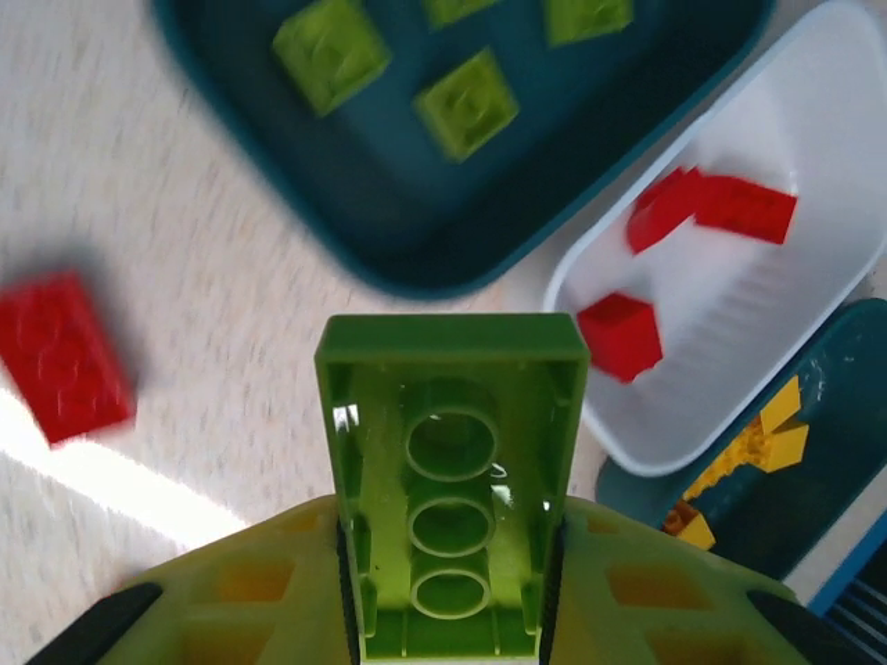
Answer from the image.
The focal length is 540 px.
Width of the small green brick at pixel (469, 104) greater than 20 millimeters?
yes
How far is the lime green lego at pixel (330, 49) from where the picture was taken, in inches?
8.2
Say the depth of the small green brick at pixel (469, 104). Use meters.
0.239
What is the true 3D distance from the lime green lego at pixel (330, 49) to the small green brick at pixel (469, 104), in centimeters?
6.4
